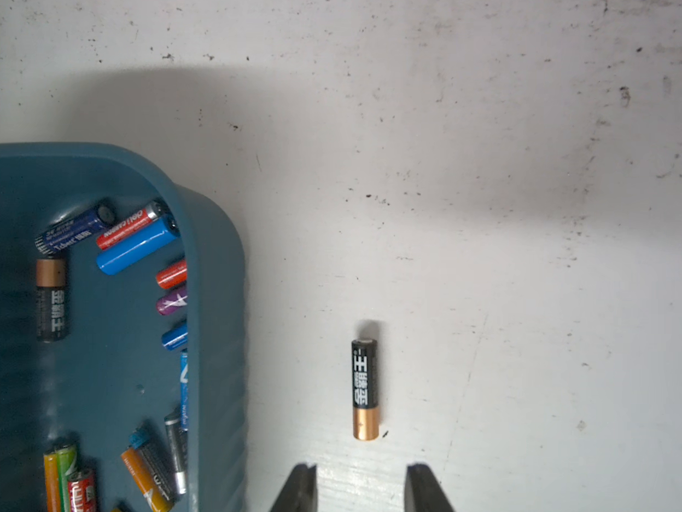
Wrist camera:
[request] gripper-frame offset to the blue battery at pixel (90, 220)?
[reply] 0.152 m to the left / 0.020 m up / 0.139 m forward
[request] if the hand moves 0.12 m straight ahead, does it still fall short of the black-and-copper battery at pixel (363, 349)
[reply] nope
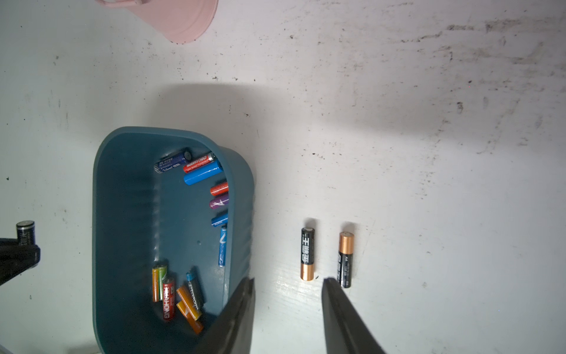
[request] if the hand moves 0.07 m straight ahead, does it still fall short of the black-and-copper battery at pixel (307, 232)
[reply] yep
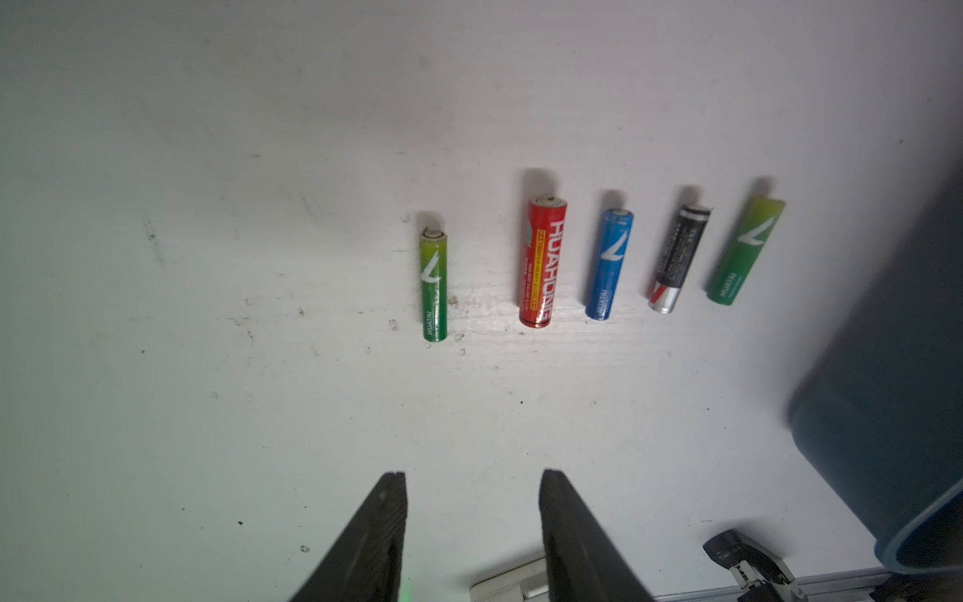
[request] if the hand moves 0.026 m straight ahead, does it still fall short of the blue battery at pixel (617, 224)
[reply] yep
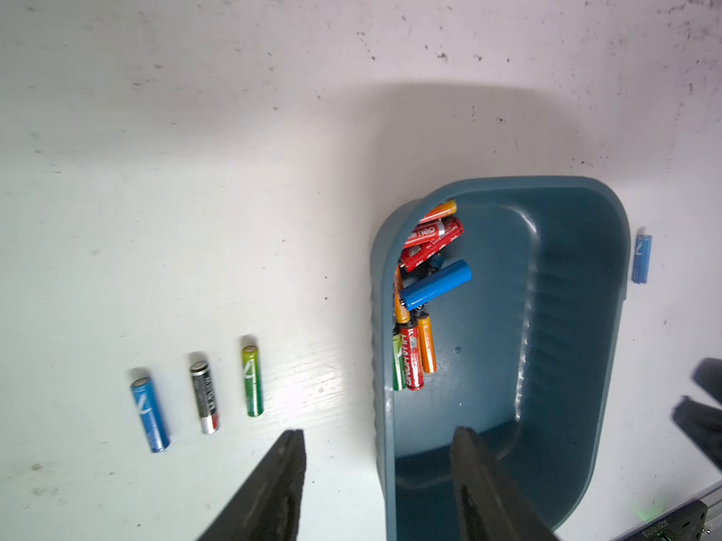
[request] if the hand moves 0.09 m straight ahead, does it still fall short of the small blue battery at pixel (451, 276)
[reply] yep
